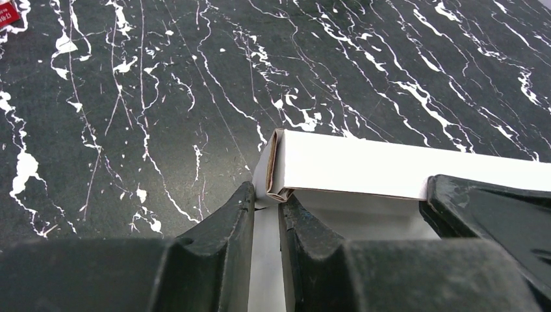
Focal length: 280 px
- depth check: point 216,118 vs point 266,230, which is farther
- point 216,118
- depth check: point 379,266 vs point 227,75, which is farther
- point 227,75
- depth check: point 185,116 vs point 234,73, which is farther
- point 234,73
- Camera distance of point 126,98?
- approximately 20.4 cm
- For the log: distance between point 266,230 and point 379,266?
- approximately 14.7 cm
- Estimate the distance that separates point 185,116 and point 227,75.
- approximately 5.5 cm
